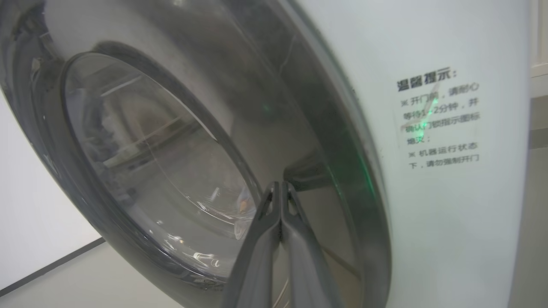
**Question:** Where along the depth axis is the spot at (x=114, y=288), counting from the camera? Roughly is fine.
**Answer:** 75 centimetres

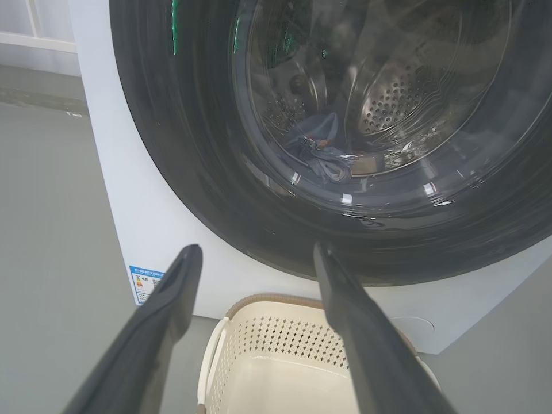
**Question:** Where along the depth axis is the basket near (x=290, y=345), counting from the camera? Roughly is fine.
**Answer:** 48 centimetres

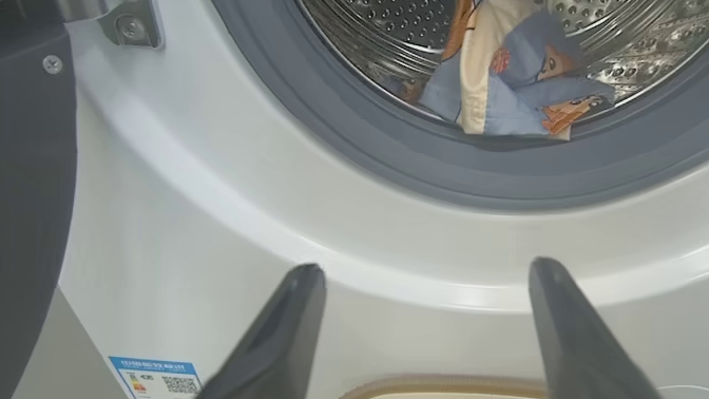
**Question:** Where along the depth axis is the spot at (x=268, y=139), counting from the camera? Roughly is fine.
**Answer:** 29 centimetres

